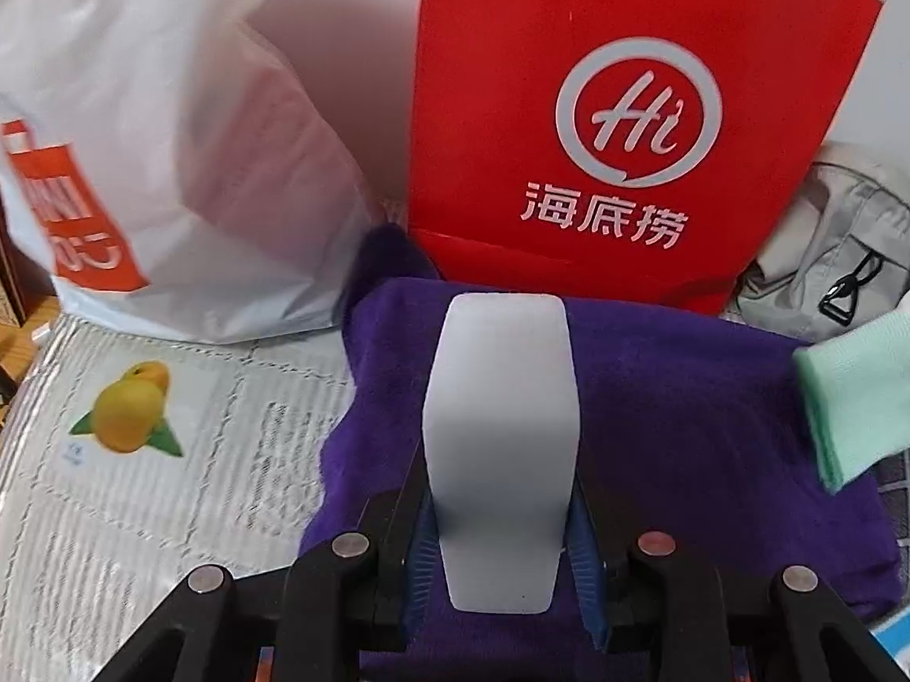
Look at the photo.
**Question:** What gripper opening do I need for the white foam block?
**Answer:** ~3.0 cm.

**Question:** Of the white foam block and the white plastic bag at column 192, row 194, which sits deeper in the scene?
**Answer:** The white plastic bag.

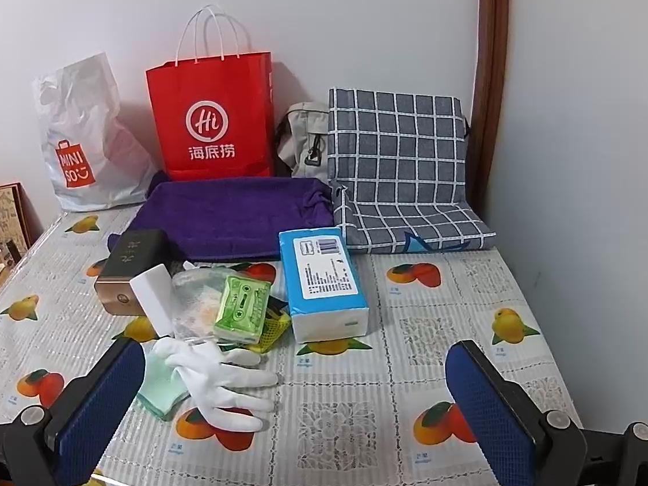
**Question:** What gripper opening do I need for the blue tissue box?
**Answer:** ~8.6 cm.

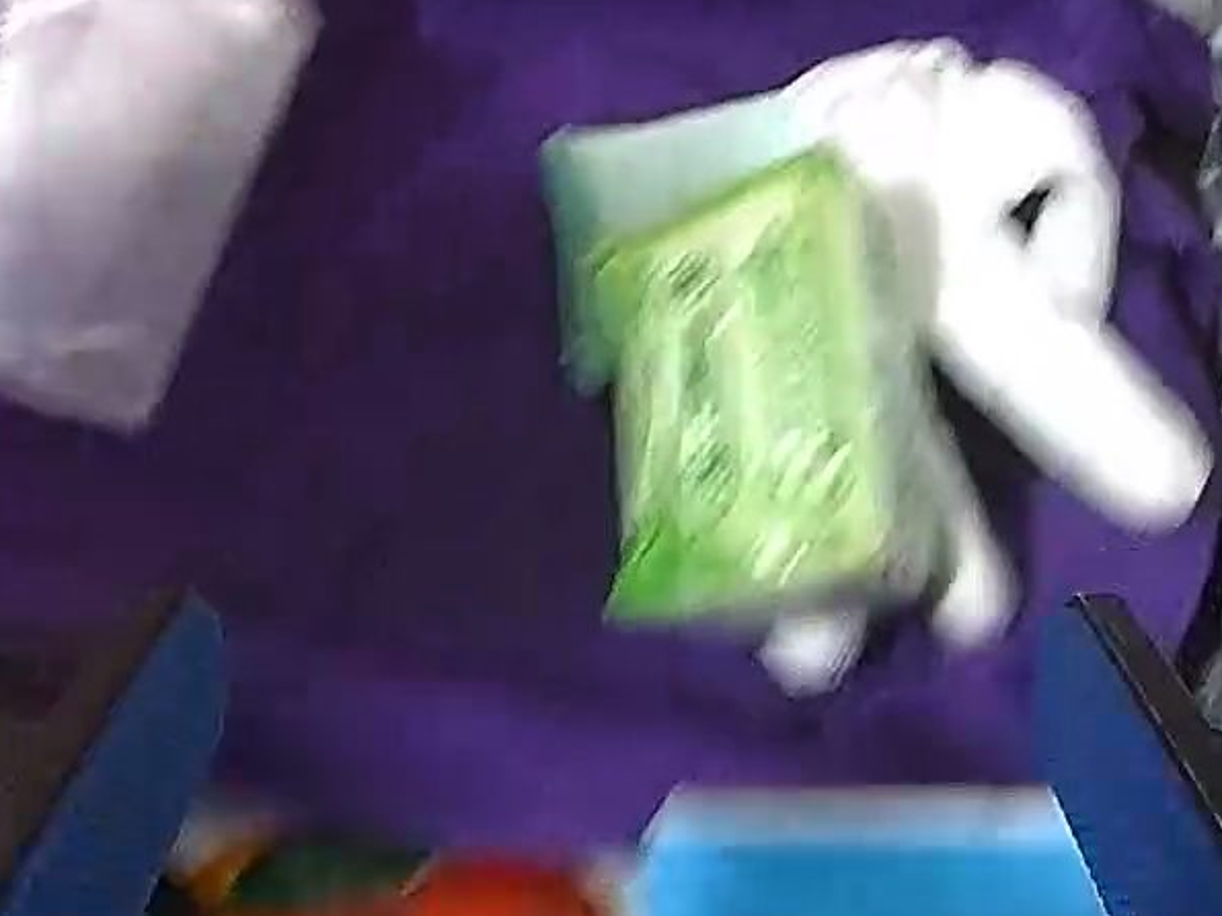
**Question:** What gripper opening do I need for the green snack packet at column 769, row 362?
**Answer:** ~5.4 cm.

